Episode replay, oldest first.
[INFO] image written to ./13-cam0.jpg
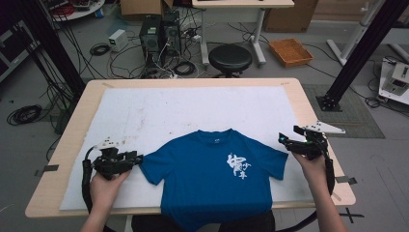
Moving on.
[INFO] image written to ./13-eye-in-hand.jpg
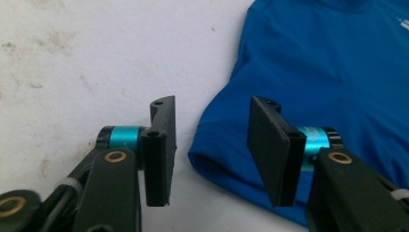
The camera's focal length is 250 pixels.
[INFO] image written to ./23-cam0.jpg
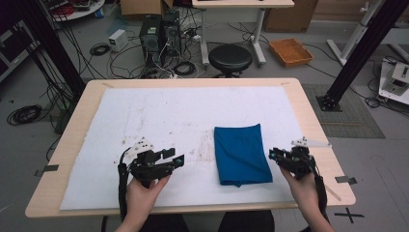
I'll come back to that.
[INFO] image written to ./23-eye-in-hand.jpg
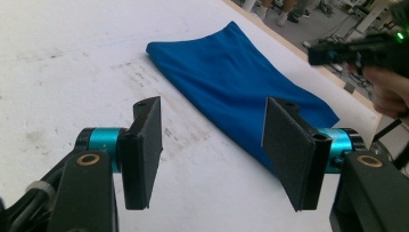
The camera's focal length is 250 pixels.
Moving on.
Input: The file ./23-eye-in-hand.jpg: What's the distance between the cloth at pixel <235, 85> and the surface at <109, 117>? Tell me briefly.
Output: Approximately 17.3 centimetres.
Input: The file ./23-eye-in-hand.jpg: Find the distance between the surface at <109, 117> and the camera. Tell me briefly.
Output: It's 21.6 centimetres away.
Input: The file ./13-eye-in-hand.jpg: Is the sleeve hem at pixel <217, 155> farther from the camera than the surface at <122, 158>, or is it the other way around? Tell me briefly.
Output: The sleeve hem at pixel <217, 155>, I'd say.
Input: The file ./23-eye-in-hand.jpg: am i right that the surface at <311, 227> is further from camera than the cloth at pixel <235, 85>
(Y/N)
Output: N
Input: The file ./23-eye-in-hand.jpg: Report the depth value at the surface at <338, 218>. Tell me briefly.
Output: It's roughly 7.6 centimetres from the lens.
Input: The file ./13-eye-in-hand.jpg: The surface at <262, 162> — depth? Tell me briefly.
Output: 9.5 centimetres.
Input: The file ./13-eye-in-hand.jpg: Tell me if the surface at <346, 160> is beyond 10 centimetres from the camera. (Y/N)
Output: N
